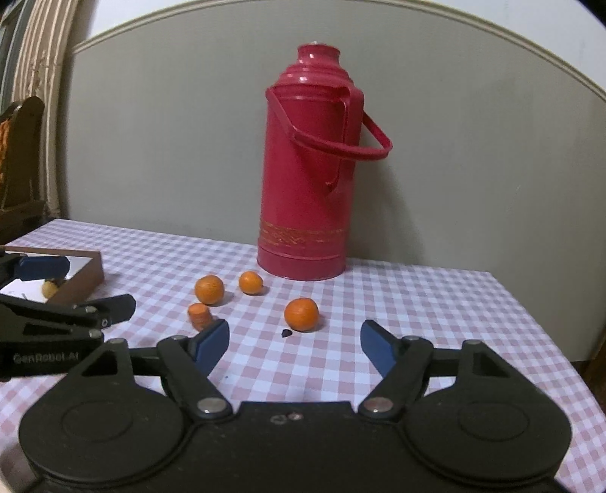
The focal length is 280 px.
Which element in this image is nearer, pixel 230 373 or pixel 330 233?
pixel 230 373

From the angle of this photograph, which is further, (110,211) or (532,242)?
(110,211)

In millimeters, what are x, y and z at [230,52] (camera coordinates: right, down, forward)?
(-137, -420, 459)

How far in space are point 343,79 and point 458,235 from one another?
37.7cm

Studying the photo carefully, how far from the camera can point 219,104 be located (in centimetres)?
50.4

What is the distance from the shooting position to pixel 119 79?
1.665 ft

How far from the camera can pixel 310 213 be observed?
1.293 feet

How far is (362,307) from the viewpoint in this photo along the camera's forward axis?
14.41 inches

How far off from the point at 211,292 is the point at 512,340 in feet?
1.327

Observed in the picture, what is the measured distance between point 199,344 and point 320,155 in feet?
1.041

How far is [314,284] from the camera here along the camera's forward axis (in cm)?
41.8

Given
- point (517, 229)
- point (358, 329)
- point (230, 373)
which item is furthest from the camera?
point (517, 229)

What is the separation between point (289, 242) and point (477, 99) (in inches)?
18.39

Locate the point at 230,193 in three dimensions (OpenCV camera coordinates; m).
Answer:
(-0.138, -0.130, 0.567)

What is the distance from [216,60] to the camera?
1.538 feet

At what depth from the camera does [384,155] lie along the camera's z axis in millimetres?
352

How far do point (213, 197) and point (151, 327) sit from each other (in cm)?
35.8

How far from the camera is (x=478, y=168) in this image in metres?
0.457

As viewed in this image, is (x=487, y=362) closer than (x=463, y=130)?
Yes

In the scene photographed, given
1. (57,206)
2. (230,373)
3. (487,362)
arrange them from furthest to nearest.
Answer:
(57,206), (230,373), (487,362)

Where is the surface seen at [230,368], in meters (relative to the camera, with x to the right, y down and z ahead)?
(-0.062, 0.104, 0.244)

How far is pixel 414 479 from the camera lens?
3.4cm

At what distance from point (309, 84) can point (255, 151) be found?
22.1cm
